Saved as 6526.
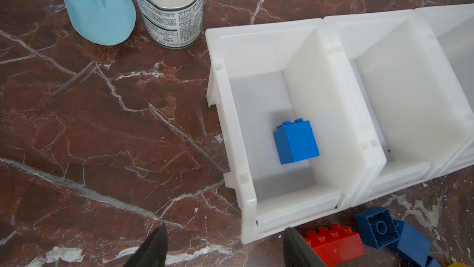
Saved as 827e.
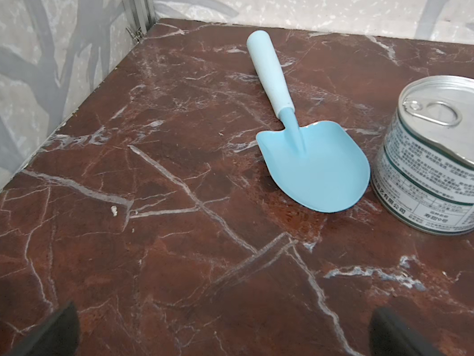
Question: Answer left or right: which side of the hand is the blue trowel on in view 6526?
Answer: Left.

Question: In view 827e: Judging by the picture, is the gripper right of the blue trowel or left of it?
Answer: Left.

